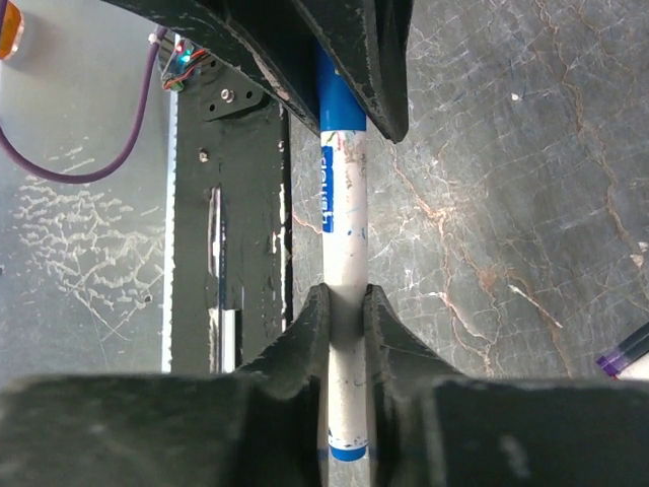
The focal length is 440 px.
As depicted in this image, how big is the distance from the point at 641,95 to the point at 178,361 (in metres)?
0.36

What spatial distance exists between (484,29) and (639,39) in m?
0.08

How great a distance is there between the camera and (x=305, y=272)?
0.31 meters

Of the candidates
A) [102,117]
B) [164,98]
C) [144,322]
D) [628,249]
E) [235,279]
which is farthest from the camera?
[102,117]

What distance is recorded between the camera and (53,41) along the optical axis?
0.54 metres

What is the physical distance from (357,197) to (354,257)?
0.062ft

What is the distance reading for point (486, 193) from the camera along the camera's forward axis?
248 millimetres

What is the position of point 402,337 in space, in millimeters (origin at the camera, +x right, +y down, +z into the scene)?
(17, 21, 96)

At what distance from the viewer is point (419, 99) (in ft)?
0.91

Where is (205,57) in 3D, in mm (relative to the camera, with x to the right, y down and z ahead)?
(-101, -159, 382)

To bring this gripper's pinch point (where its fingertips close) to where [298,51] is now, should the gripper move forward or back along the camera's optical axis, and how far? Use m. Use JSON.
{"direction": "back", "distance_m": 0.024}

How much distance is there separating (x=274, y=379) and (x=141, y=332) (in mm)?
354

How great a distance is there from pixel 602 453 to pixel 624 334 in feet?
0.71

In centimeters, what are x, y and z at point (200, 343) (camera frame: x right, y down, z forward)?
(-9.6, 7.8, 34.9)

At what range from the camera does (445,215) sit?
0.26 meters

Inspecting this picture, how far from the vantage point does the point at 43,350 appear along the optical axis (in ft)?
1.53

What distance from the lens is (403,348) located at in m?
0.09

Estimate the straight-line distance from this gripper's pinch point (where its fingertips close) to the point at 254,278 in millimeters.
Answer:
193

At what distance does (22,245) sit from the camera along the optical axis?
0.52 m

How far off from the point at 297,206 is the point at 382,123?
0.598 feet

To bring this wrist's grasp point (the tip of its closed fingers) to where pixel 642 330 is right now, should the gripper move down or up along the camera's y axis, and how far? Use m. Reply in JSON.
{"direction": "down", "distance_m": 0.023}

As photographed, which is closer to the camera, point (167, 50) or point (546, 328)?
point (546, 328)

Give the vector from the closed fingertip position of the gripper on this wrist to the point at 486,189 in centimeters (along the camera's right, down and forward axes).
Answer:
(8.5, -4.9, 9.9)

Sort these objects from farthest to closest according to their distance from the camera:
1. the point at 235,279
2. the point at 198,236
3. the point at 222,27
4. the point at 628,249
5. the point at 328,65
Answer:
1. the point at 198,236
2. the point at 235,279
3. the point at 628,249
4. the point at 328,65
5. the point at 222,27

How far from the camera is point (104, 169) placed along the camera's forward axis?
431 millimetres

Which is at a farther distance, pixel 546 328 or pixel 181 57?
pixel 181 57

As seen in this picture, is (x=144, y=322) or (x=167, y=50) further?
(x=167, y=50)
